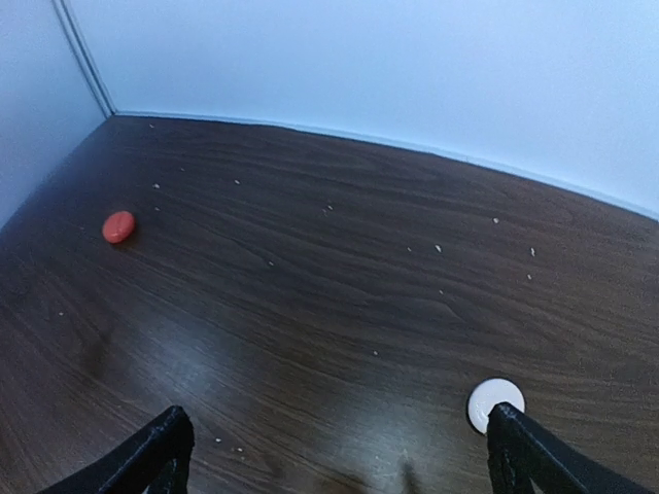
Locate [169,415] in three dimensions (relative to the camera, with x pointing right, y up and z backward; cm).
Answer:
(-4.6, -4.7, -8.2)

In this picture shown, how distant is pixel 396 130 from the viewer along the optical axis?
1.612 ft

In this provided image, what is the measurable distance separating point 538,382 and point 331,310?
212mm

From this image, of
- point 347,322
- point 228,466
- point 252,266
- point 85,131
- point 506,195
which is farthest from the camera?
point 85,131

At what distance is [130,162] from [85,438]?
460 mm

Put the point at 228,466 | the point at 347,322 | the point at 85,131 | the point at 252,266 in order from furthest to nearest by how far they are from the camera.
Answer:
the point at 85,131 > the point at 252,266 > the point at 347,322 > the point at 228,466

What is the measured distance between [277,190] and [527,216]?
0.320 metres

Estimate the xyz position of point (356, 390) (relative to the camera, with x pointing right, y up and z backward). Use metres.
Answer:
(0.019, -0.126, -0.284)

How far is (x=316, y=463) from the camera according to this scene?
0.246m

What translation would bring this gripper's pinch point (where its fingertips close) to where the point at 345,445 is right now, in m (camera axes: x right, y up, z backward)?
(0.007, -0.110, -0.163)

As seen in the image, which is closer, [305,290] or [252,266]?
[305,290]

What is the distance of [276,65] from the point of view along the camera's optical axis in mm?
480

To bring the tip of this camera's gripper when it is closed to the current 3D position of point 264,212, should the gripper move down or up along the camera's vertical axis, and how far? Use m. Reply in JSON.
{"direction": "up", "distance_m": 0.094}

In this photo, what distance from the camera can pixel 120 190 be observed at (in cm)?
48.8

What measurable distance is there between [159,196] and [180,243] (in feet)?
0.382

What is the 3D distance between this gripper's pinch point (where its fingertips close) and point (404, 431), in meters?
0.201

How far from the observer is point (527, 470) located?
2.63 inches

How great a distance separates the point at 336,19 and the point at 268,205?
263mm

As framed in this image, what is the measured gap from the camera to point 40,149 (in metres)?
0.578

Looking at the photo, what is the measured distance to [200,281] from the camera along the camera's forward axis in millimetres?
367

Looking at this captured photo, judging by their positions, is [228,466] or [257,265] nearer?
[228,466]

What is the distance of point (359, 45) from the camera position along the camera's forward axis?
0.410m

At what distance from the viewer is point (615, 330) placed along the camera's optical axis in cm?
28.1

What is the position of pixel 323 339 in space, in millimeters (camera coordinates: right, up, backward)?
(-10, -88, -317)

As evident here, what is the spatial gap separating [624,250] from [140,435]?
499 millimetres

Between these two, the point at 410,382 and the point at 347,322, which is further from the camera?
the point at 347,322

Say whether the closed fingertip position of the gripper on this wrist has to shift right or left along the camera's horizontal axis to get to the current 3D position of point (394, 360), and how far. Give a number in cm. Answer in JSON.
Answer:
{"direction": "right", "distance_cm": 5.2}
